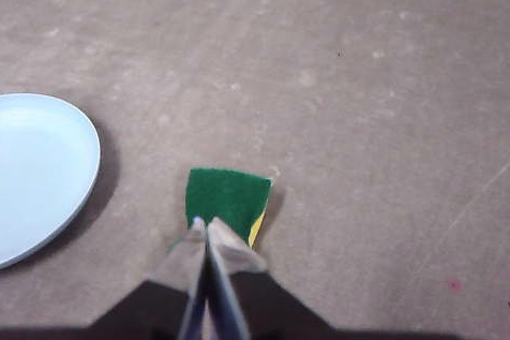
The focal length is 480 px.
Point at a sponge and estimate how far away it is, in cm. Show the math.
Pixel: (234, 196)
Edge pixels: (185, 193), (263, 213)
Size in the image = sqrt((263 - 185)**2 + (213 - 193)**2) = 81 px
Actual size ~ 6.3 cm
Depth = focal length * actual size / size in the image = 480 * 6.3 / 81 = 37.3 cm
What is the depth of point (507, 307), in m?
0.333
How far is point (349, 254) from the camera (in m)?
0.369
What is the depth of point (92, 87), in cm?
52.8
